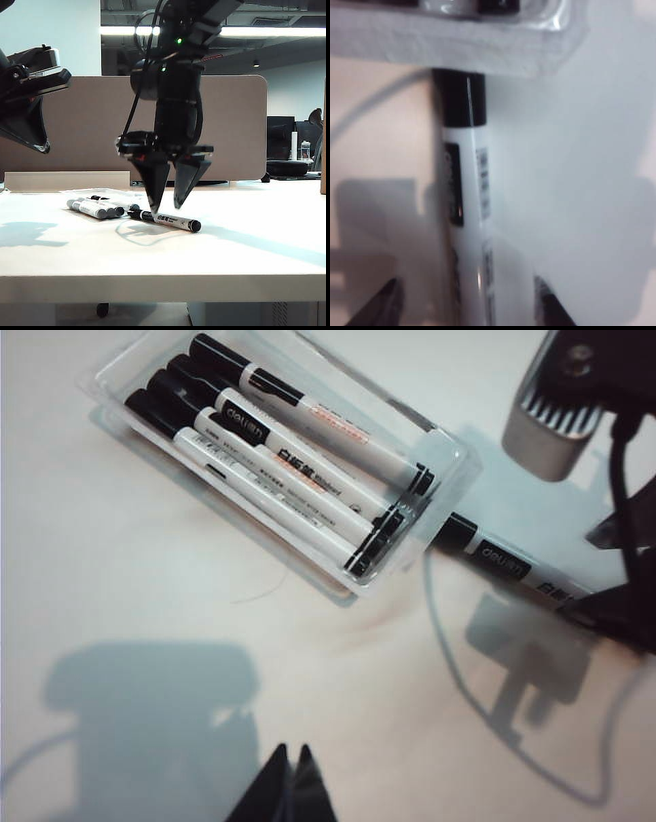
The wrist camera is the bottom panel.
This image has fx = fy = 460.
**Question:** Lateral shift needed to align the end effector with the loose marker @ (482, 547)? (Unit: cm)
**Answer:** Right 8.2 centimeters.

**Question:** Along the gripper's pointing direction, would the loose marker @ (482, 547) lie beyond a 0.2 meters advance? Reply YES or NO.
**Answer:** NO.

